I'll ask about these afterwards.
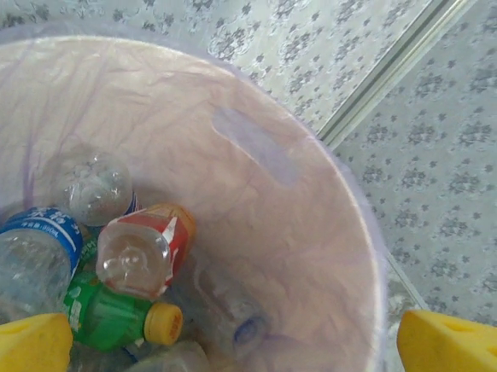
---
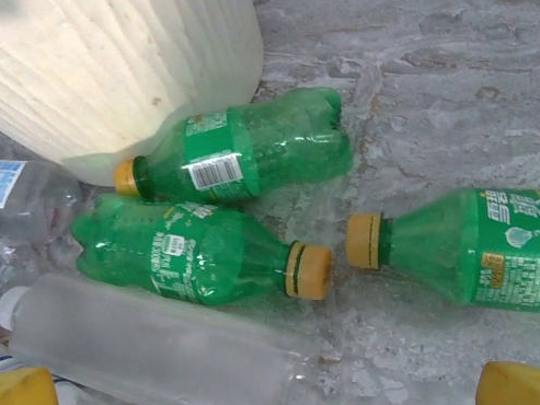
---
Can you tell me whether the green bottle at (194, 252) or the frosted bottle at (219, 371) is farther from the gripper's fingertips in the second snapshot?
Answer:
green bottle
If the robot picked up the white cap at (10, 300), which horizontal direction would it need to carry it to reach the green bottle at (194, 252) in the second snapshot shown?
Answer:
right
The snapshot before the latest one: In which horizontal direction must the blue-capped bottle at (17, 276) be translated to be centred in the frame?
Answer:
right
